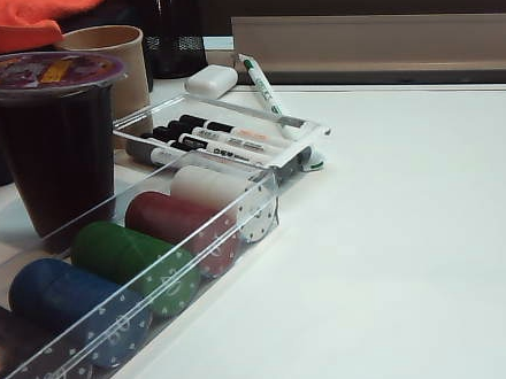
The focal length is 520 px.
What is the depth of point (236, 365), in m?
0.267
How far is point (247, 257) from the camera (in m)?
0.341
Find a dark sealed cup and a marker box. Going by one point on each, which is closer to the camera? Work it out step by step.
Dark sealed cup: pixel (48, 137), depth ≈ 29.7 cm
Marker box: pixel (221, 141), depth ≈ 44.2 cm
Comparison: 29.7 < 44.2
Closer to the camera: dark sealed cup
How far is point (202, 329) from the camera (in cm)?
29.0
